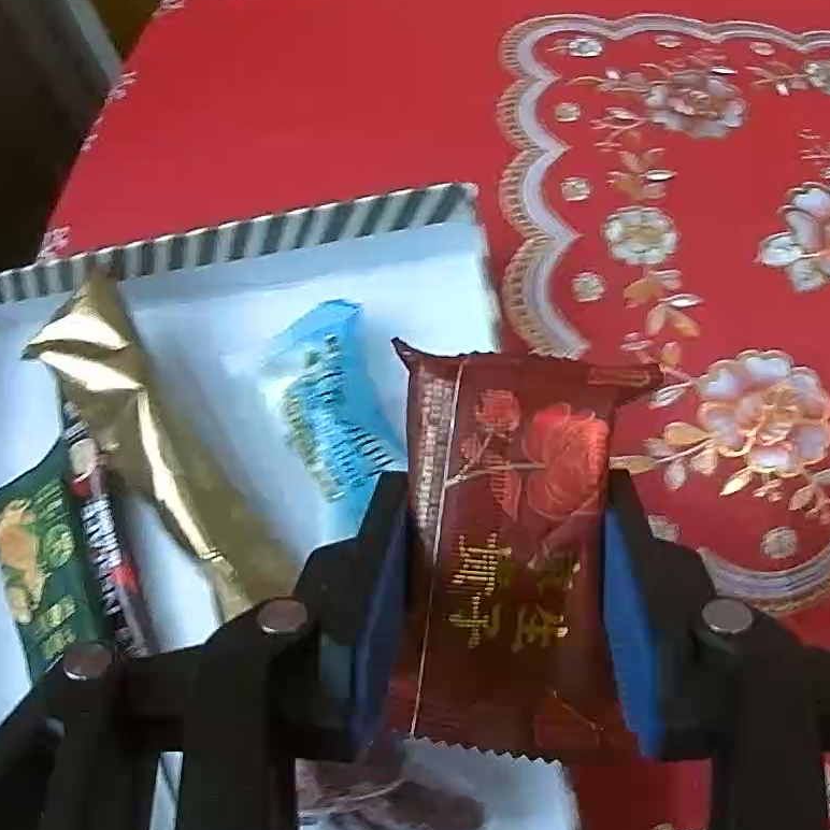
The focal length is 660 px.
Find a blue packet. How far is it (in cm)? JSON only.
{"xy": [329, 409], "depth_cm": 18.5}
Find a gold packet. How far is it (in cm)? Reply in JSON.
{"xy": [136, 398], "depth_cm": 17.3}
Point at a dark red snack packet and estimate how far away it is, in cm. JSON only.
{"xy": [512, 548], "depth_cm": 10.3}
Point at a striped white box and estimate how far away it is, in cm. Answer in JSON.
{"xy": [211, 241], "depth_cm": 20.8}
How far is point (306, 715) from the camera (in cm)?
6.6
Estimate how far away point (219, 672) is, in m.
0.07
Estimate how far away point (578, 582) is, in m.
0.10
